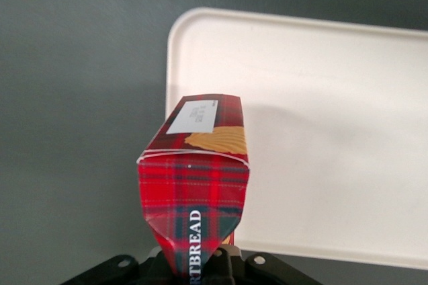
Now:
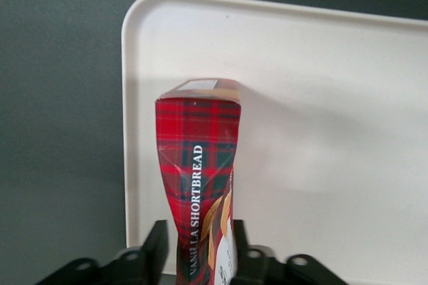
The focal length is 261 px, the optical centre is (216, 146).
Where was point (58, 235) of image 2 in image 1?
[104, 213]
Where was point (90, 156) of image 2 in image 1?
[135, 144]
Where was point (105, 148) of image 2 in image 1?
[148, 137]
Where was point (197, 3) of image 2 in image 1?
[228, 18]
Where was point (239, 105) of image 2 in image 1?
moved
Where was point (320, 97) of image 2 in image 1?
[327, 93]
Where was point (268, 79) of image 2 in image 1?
[284, 79]
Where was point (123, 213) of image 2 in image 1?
hidden
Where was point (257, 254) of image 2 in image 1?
on the gripper
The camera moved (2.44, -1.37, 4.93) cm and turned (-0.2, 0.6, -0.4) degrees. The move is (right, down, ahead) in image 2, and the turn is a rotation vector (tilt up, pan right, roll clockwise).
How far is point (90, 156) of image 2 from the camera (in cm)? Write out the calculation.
Same point in image 1: (135, 144)
Lens distortion: small
Corrected for the turn = (135, 144) rotated by (0.2, -0.6, 0.4) degrees = (132, 143)
Parallax in x = 132 − 90 = 42 px
Pixels from centre = 132 − 216 = -84 px
Depth = (focal length × move right − pixels from centre × move ahead) ÷ parallax = (261 × 2.44 − (-84) × 4.93) ÷ 42 = (636.84 − (-414.12)) ÷ 42 = 1050.96 ÷ 42 = 25.0 cm
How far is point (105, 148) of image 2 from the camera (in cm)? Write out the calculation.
Same point in image 1: (148, 137)
Lens distortion: small
Corrected for the turn = (148, 137) rotated by (0.2, -0.6, 0.4) degrees = (145, 136)
Parallax in x = 145 − 105 = 40 px
Pixels from centre = 145 − 216 = -71 px
Depth = (focal length × move right − pixels from centre × move ahead) ÷ parallax = (261 × 2.44 − (-71) × 4.93) ÷ 40 = (636.84 − (-350.03)) ÷ 40 = 986.87 ÷ 40 = 24.7 cm
